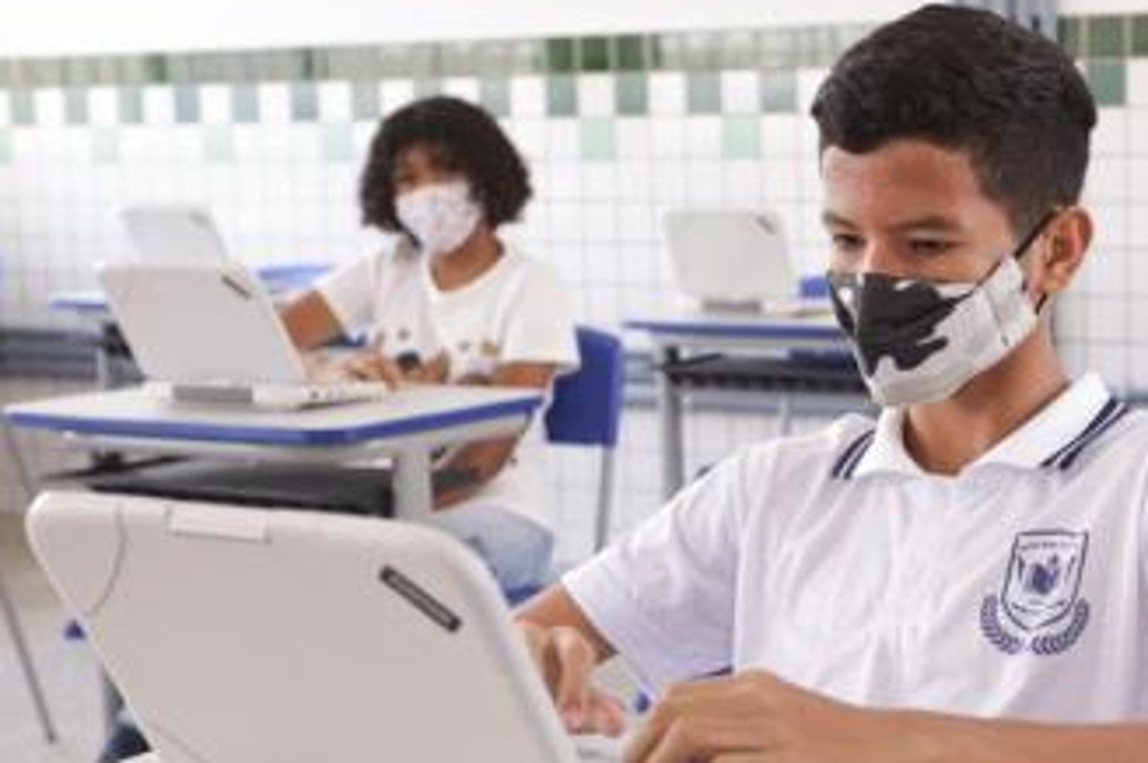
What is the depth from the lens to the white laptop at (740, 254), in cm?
500.0
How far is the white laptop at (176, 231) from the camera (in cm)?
602.3
